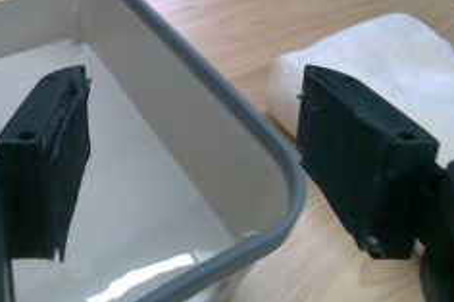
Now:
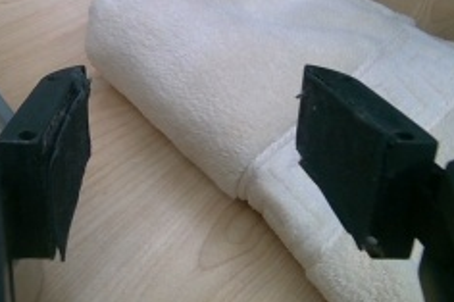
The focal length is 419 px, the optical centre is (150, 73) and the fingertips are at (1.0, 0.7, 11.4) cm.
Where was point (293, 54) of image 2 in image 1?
[450, 122]
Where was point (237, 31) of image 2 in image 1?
[401, 98]
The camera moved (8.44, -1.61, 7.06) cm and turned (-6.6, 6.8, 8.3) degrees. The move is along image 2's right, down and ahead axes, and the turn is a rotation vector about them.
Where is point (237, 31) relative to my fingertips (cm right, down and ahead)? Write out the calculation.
In image 1: (401, 98)
Lens distortion: small
Without the rotation = (401, 98) rotated by (6.6, -6.8, -8.3) degrees = (336, 19)
Shift in x = 336 - 237 = 99 px
Pixels from centre = 336 - 150 = 186 px
Depth = (focal length × move right - pixels from centre × move ahead) / shift = (419 × 8.44 - 186 × 7.06) / 99 = (3536.36 - 1313.16) / 99 = 2223.2 / 99 = 22.5 cm
Right of the camera = (x - centre x) × depth / focal length = (237 - 150) × 22.5 / 419 = 4.7 cm
Down from the camera = (y - centre y) × depth / focal length = (31 - 73) × 22.5 / 419 = -2.3 cm
From the fingertips = (right, down, depth) - fingertips = (4.7, -2.3, 22.5) - (1.0, 0.7, 11.4) = (3.7, -3.0, 11.1) cm
Between the fingers? no
